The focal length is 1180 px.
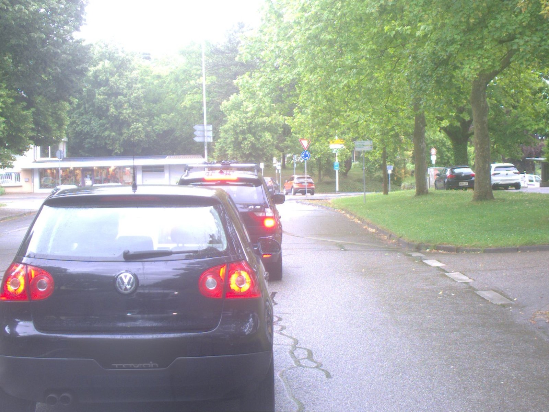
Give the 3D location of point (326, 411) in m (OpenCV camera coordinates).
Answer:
(0.34, 1.36, 7.87)

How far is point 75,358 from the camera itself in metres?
6.56

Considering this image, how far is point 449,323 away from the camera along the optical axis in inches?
487

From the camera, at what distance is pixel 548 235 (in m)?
23.8

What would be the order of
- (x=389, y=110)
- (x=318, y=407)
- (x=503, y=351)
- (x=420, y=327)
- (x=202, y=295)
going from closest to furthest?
(x=202, y=295) < (x=318, y=407) < (x=503, y=351) < (x=420, y=327) < (x=389, y=110)

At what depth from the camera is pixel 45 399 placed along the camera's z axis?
657cm

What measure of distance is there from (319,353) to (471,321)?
288 centimetres

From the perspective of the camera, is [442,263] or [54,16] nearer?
[442,263]

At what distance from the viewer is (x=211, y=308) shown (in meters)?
6.60

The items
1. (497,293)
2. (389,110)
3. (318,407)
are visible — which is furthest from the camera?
(389,110)

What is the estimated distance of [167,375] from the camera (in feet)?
21.3

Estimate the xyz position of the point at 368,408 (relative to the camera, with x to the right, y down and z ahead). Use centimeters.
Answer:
(64, 136, 800)

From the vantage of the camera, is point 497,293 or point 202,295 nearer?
point 202,295

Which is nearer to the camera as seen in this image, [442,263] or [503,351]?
[503,351]

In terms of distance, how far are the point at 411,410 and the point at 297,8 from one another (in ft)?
110

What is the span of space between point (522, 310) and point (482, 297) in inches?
50.3

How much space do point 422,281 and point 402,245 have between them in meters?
9.84

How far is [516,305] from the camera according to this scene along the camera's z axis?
14.1 m

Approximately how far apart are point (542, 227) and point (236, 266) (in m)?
20.5

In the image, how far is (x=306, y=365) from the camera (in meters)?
9.70

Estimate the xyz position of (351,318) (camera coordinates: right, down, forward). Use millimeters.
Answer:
(858, 1237, 13042)

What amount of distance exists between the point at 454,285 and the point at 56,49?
1586 centimetres

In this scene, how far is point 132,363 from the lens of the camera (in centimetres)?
651
